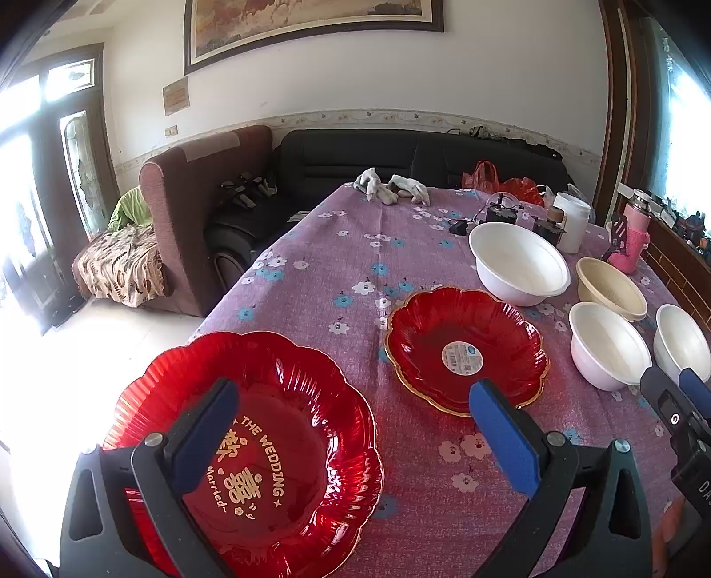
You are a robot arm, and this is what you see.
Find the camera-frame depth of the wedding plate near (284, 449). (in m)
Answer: Roughly 0.180 m from the viewpoint.
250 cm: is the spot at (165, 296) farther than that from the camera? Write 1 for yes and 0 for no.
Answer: 0
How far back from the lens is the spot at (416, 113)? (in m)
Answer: 1.378 m from the camera.
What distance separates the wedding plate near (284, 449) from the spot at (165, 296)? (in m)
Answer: The distance is about 1.437 m.
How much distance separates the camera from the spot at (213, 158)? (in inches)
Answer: Roughly 43.4 in.
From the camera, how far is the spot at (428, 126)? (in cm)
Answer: Approximately 141.9 cm.
